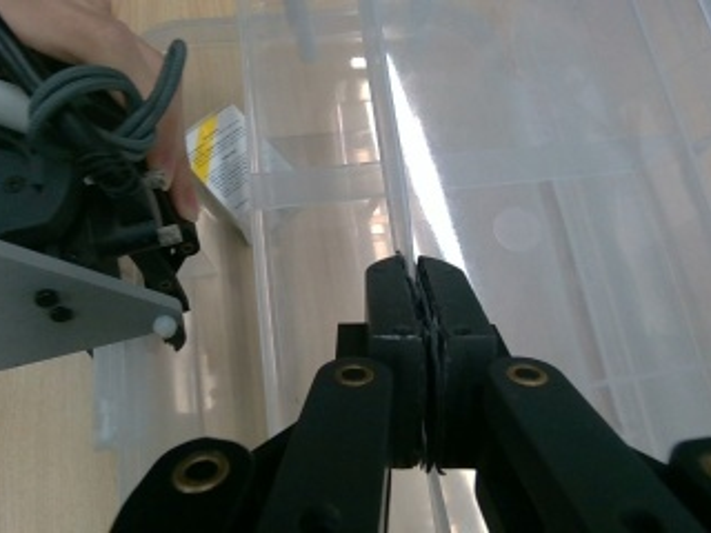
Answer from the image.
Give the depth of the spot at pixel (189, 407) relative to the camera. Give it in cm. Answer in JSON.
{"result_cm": 27.9}
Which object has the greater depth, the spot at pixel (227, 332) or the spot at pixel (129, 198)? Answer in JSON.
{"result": "spot at pixel (227, 332)"}
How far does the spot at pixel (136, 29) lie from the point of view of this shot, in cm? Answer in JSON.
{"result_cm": 35.3}
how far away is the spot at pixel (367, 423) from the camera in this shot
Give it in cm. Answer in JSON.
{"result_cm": 6.2}
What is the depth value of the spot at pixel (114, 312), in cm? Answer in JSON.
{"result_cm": 12.3}
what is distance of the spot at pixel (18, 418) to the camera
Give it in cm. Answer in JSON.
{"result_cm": 27.2}
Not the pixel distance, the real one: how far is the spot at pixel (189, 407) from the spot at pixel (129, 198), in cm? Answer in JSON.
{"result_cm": 18.7}
